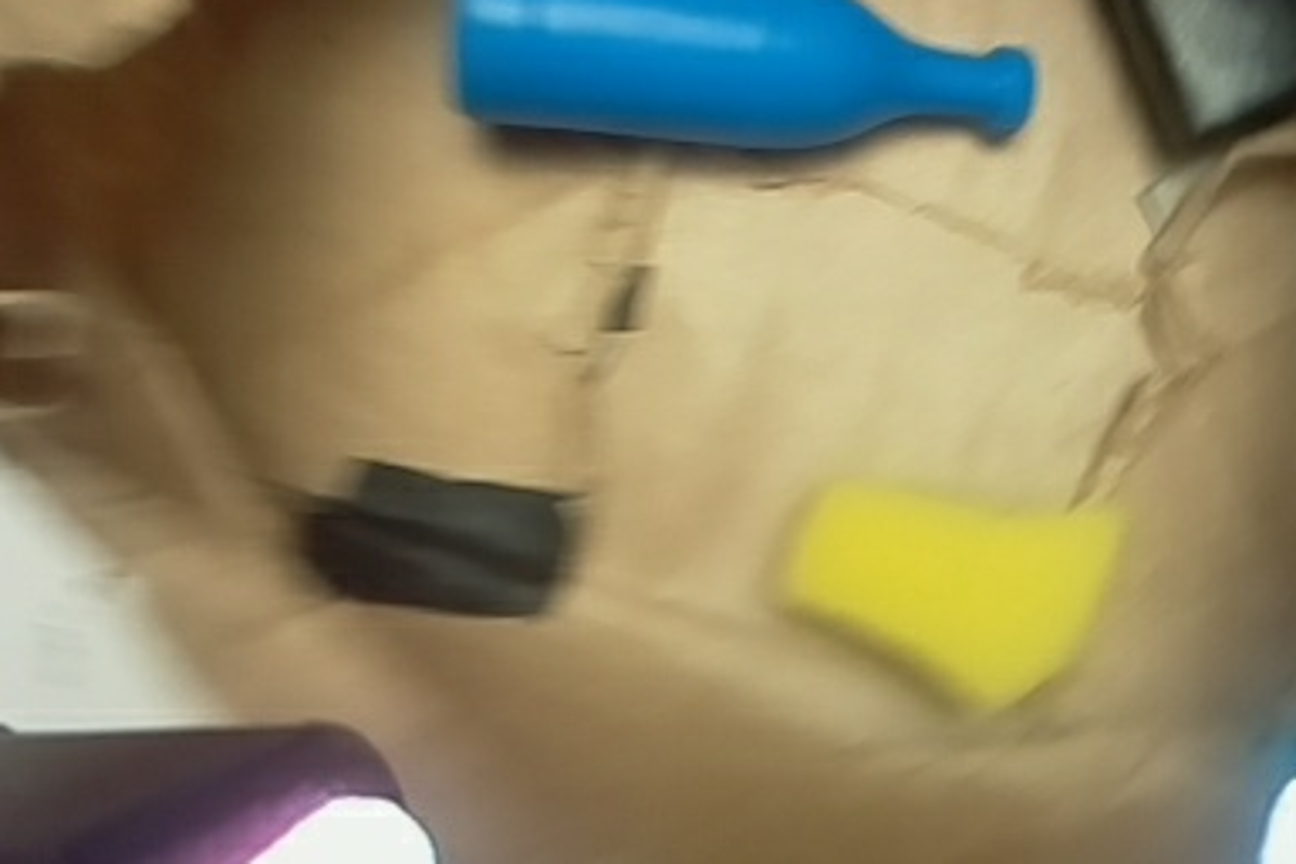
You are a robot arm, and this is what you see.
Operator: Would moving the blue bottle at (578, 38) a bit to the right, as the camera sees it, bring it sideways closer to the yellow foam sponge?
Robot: yes
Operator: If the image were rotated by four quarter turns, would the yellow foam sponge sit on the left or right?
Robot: right
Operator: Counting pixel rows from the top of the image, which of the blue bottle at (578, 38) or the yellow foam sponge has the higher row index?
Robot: the yellow foam sponge
